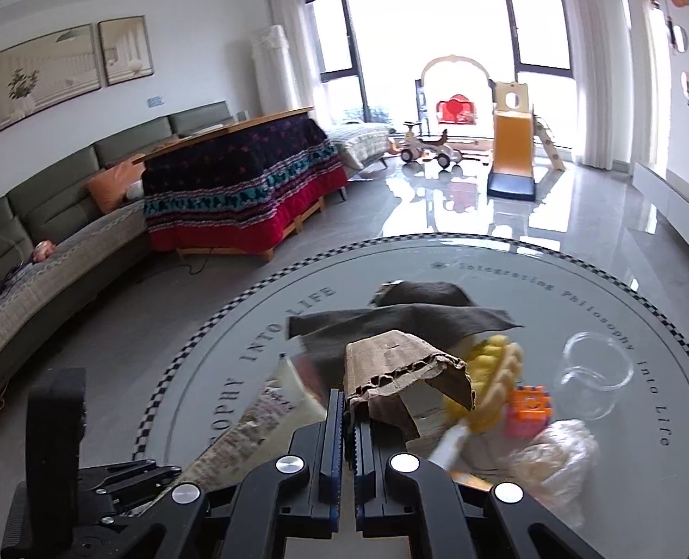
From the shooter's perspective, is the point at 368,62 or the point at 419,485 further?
the point at 368,62

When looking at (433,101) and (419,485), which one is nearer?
(419,485)

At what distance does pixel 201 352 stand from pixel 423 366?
42.0 centimetres

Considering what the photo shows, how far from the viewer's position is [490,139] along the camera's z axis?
2.689 meters

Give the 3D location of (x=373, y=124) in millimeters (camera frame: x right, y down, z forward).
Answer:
(239, -1303, 2592)

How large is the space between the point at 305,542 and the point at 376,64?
13.258 feet

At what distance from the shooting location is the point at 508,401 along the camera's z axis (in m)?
0.267

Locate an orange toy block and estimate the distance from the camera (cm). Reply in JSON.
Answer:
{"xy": [527, 406], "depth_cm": 25.6}

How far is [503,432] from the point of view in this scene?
0.908 ft

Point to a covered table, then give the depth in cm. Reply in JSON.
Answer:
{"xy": [239, 183], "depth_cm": 134.1}

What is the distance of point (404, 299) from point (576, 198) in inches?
89.33

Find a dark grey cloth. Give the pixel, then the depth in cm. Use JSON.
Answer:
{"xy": [402, 319], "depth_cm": 34.2}

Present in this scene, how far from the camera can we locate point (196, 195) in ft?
4.900

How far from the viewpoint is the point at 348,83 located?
11.303ft

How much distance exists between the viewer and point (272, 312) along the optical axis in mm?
510

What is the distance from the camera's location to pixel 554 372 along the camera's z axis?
0.324 metres

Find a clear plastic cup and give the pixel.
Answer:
(593, 374)

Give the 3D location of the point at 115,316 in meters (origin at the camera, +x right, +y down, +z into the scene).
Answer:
(-1.200, 0.163, 1.453)

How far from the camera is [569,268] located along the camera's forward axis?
0.490 meters

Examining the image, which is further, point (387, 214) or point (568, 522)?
point (387, 214)

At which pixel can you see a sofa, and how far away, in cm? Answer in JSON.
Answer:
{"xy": [85, 251], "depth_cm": 134.6}

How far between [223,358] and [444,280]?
0.353 m
